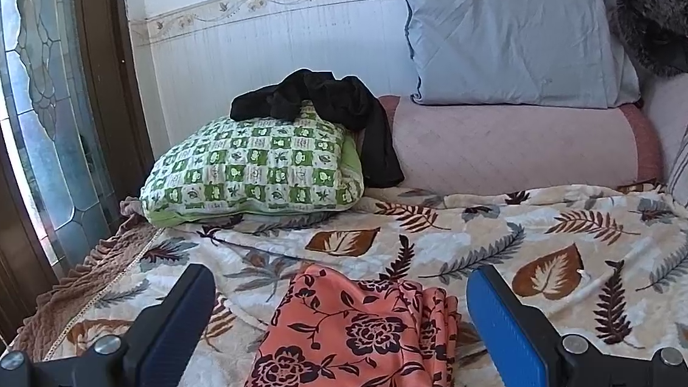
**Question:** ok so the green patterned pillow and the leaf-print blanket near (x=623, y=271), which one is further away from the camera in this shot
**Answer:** The green patterned pillow.

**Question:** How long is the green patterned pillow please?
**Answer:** 50.0 centimetres.

